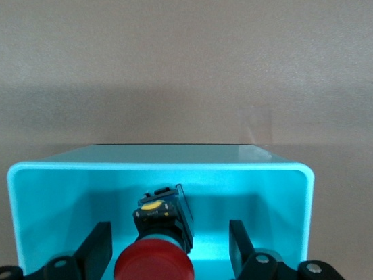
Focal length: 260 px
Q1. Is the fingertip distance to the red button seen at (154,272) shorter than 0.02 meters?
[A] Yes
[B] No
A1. B

